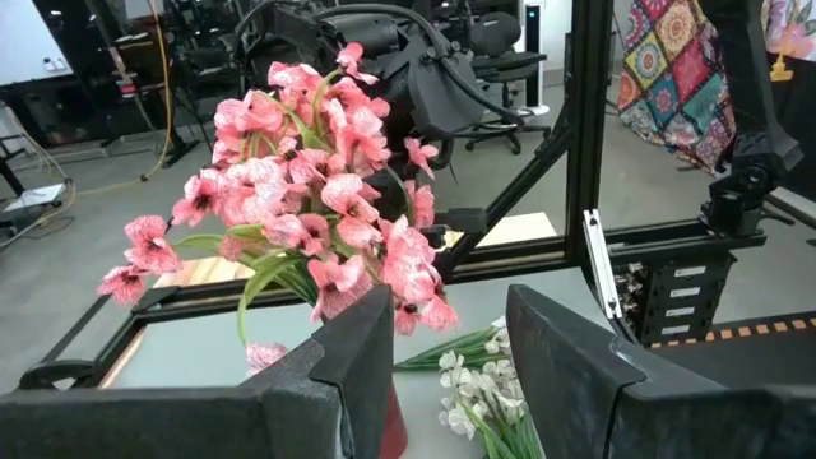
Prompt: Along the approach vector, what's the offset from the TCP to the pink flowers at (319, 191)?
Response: Looks like 10.4 cm.

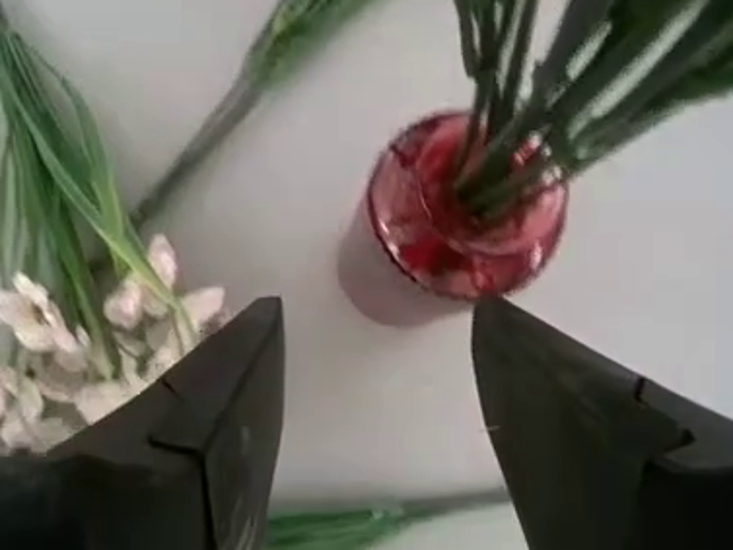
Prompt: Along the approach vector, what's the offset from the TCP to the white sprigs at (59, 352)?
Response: Looks like 9.7 cm.

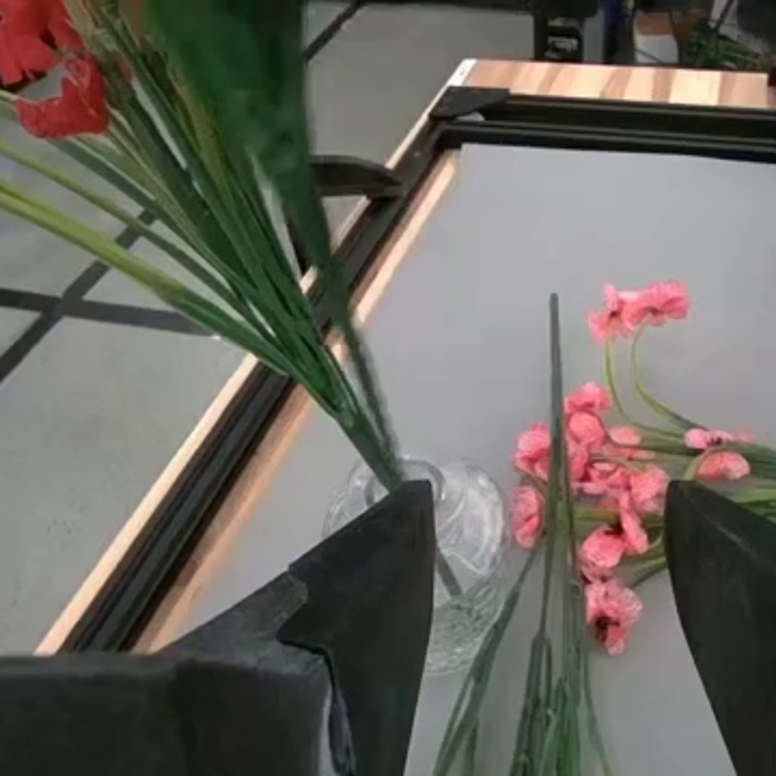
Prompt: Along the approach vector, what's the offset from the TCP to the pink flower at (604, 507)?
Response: Looks like 19.4 cm.

